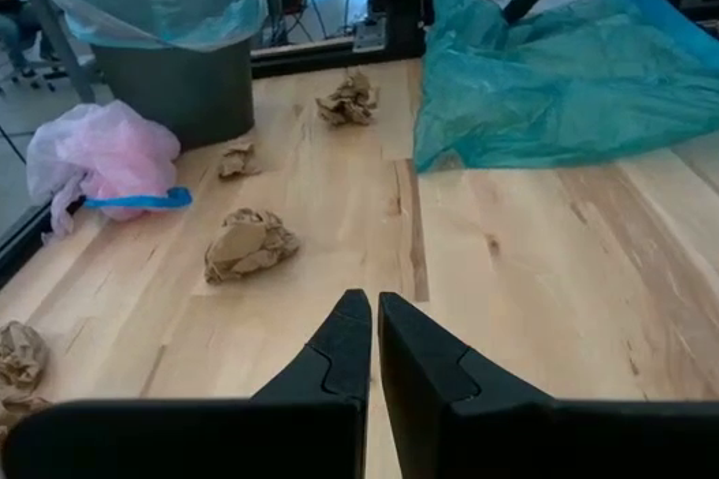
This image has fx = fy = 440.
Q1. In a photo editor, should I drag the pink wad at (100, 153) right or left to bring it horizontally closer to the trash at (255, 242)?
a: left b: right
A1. b

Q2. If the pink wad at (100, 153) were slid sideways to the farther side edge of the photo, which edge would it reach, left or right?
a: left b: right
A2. b

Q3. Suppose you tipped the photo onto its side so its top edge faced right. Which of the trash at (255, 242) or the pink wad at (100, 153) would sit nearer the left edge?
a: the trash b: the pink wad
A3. a

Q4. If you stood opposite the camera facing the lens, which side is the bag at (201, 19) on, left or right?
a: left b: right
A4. b

